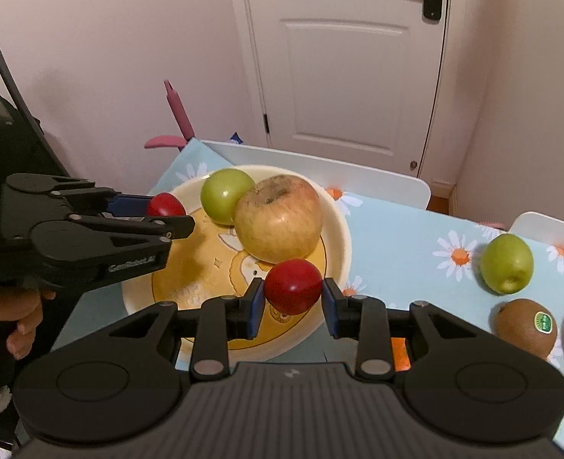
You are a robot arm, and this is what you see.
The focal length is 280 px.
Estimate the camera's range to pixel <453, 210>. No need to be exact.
1110 mm
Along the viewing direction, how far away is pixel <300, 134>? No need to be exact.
1322 mm
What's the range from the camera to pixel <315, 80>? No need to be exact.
1060 mm
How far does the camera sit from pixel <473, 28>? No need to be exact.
616 mm
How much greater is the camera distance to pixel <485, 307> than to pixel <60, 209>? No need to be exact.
65 mm
